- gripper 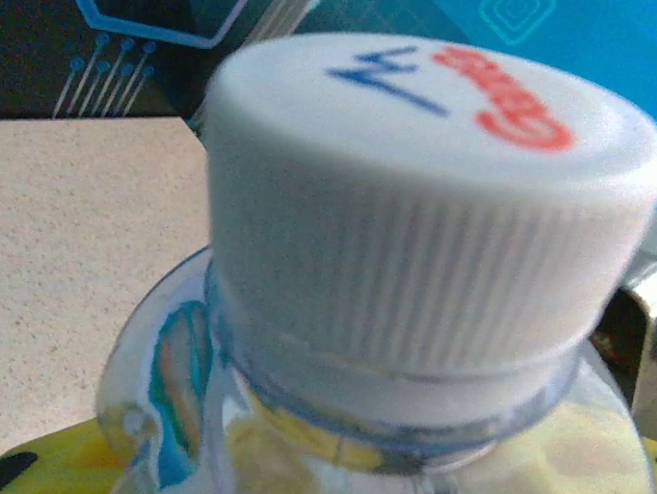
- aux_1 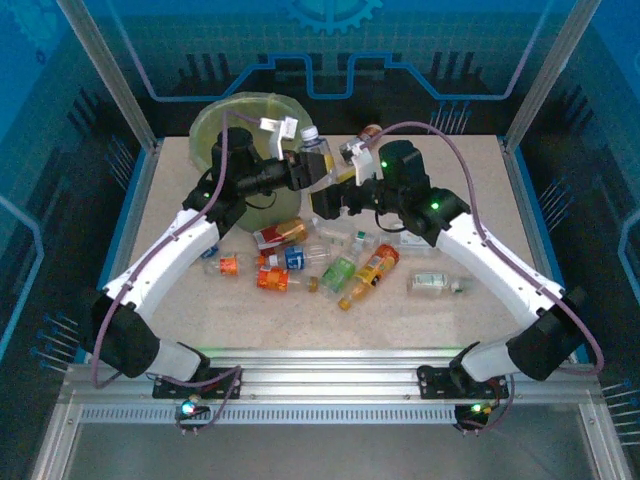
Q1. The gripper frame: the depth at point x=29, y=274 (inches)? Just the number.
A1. 17.9

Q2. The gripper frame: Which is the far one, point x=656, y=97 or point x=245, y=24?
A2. point x=245, y=24

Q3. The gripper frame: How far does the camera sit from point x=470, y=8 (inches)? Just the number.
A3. 24.1

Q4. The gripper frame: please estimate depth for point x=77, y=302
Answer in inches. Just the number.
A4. 18.5

